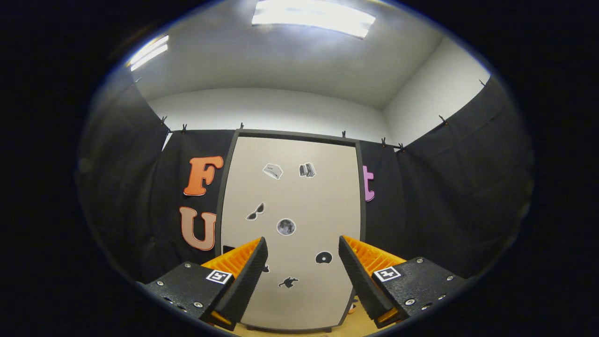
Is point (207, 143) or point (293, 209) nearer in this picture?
point (293, 209)

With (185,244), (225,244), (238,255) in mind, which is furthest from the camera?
(185,244)

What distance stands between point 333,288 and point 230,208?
35.9cm

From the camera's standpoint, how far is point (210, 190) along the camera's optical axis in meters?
0.915

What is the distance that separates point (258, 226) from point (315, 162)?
238 mm

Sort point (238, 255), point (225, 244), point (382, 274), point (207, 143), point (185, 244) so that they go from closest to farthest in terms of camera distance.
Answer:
1. point (382, 274)
2. point (238, 255)
3. point (225, 244)
4. point (185, 244)
5. point (207, 143)

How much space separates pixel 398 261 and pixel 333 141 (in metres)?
0.415

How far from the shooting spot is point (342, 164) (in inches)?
16.31

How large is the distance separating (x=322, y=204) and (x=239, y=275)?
0.309 metres

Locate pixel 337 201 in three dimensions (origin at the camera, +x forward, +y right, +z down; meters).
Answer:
(0.374, 0.084, 0.079)

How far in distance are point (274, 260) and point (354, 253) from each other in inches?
11.01

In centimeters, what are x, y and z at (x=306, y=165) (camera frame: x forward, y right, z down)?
(40.4, 0.8, -2.8)

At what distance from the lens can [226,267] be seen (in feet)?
0.259

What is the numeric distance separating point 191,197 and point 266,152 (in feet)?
2.929

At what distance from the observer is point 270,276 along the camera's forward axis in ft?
0.948

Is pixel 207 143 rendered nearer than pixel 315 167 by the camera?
No

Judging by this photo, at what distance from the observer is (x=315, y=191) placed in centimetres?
37.9

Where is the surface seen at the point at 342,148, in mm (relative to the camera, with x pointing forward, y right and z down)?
(435, 114, -89)

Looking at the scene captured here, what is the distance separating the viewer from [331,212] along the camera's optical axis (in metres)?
0.363

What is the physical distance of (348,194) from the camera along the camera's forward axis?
0.384 meters

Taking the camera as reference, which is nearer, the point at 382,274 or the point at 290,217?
the point at 382,274

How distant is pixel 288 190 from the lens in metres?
0.375

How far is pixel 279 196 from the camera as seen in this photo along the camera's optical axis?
36.7 centimetres
